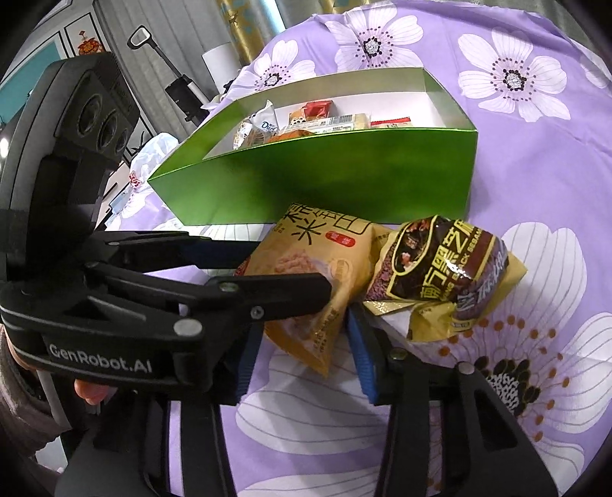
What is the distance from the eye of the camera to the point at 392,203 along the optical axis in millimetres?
139

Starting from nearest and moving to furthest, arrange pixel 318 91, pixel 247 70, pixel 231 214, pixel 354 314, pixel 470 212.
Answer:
pixel 354 314 < pixel 470 212 < pixel 231 214 < pixel 318 91 < pixel 247 70

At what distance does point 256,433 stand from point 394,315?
0.096 meters

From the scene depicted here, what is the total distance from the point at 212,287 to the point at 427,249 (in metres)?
0.080

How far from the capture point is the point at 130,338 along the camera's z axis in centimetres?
4.0

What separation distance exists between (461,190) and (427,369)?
10.2 cm

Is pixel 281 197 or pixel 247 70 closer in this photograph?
pixel 281 197

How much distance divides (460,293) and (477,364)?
49 mm

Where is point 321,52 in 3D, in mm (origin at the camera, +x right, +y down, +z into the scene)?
(34, -471, 414)

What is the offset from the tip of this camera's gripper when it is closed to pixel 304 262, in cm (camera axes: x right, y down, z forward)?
(-0.2, -3.0, -1.1)

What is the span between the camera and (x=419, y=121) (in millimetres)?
232

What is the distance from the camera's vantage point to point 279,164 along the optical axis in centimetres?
13.7

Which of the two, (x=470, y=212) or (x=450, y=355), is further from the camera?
(x=470, y=212)

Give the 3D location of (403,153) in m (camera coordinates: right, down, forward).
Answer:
(0.050, -0.050, 0.108)

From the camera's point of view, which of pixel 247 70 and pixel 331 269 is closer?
pixel 331 269

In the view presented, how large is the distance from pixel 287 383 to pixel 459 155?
0.489 ft

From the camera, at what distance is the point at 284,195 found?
6.30 inches

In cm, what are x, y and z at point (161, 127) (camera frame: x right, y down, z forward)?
(-143.6, -120.6, 174.7)

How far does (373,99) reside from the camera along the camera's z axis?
9.67 inches

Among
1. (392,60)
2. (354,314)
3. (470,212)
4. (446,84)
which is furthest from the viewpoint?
(392,60)

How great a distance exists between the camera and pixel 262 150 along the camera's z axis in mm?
132

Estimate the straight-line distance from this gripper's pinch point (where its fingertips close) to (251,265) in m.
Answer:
0.043

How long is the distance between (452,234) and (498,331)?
67mm

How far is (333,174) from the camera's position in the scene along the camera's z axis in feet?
0.438

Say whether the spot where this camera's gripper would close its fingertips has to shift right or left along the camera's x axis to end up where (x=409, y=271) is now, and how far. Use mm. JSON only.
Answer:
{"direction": "right", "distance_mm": 41}

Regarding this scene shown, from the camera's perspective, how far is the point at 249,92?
51.1 cm

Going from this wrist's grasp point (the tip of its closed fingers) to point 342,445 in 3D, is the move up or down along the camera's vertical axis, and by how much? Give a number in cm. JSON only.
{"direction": "down", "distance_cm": 5.4}
